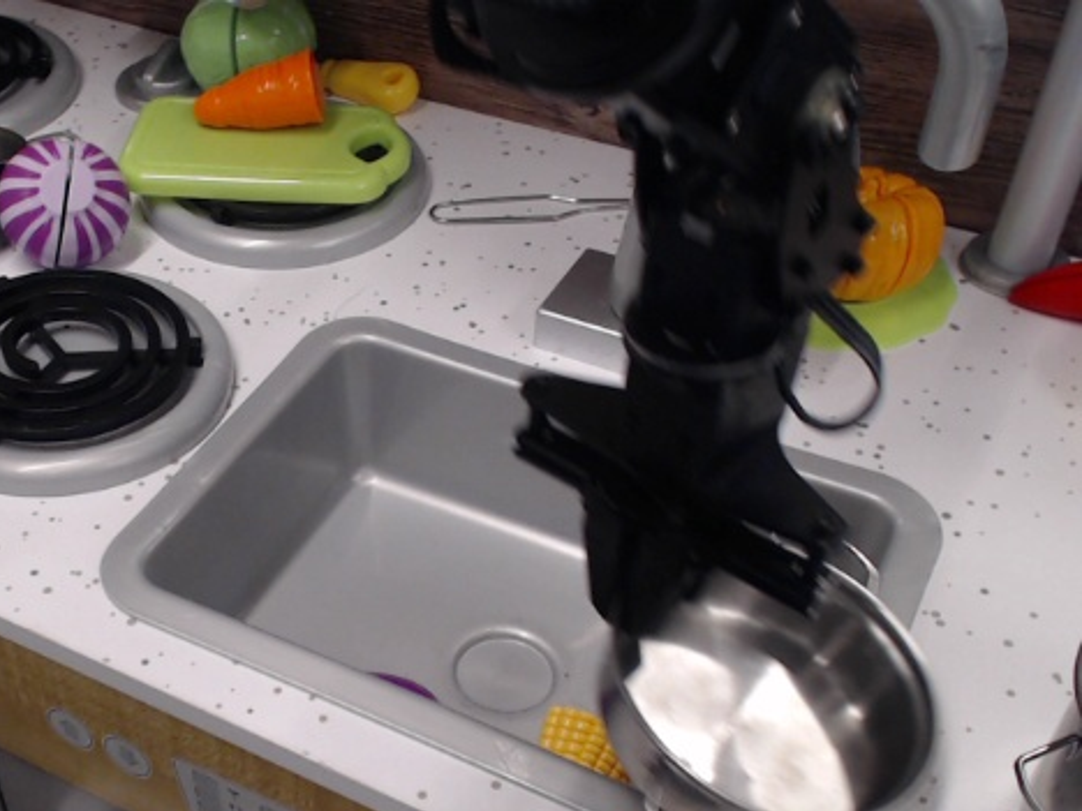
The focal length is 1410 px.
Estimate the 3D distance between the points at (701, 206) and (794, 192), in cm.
3.0
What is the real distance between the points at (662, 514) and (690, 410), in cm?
4.6
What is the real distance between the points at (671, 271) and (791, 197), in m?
0.041
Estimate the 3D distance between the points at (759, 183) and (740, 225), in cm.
1.9
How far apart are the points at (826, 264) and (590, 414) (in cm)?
8.3
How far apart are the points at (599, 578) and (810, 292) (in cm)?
11.5
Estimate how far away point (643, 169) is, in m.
0.337
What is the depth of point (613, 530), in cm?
40.6
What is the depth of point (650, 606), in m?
0.414
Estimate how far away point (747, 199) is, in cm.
33.4
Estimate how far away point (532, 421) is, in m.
0.425
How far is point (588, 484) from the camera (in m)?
0.404
